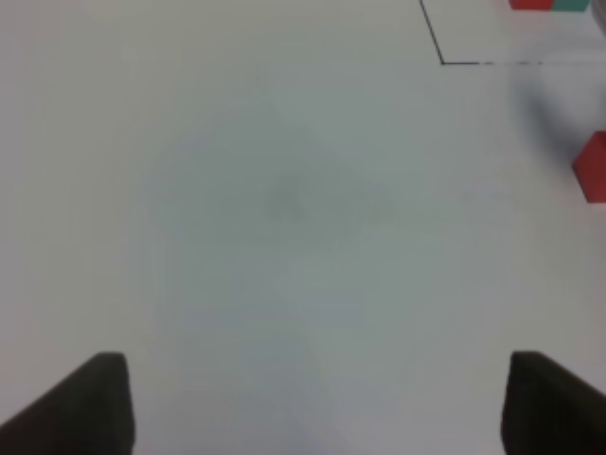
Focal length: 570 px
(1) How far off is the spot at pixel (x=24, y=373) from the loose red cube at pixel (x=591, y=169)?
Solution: 41.6 centimetres
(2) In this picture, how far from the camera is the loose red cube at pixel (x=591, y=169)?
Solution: 44.0 centimetres
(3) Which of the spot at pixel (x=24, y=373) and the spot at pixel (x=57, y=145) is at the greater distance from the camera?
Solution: the spot at pixel (x=57, y=145)
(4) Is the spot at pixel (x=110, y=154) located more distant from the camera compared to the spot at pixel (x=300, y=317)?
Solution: yes
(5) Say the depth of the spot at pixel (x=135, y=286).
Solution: 38.2 centimetres
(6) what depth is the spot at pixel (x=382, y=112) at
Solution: 48.4 centimetres
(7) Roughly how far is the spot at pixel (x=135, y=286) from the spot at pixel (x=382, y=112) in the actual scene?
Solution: 24.5 centimetres
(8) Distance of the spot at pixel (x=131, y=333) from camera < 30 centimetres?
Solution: no
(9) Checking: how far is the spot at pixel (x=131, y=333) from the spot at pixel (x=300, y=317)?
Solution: 10.7 centimetres
